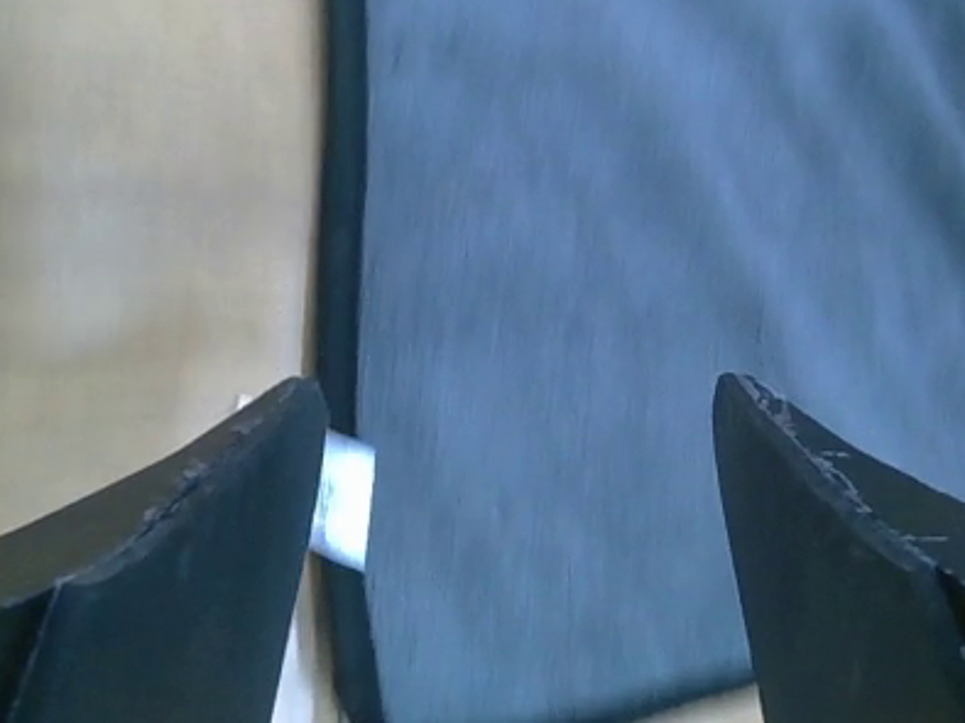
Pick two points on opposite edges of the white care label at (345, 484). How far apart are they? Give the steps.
True size ≈ 2.8 cm
Endpoints: (335, 561), (352, 440)
Size in the image = √((352 - 335)² + (561 - 440)²) = 122 px
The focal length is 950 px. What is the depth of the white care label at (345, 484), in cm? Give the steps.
Depth = focal length · true size / size in the image = 950 · 2.8 / 122 = 21.8 cm
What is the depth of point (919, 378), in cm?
33.1
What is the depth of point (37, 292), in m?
0.194
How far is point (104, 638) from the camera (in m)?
0.072
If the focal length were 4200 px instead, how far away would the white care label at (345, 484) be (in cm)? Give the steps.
Depth = focal length · true size / size in the image = 4200 · 2.8 / 122 = 96.4 cm
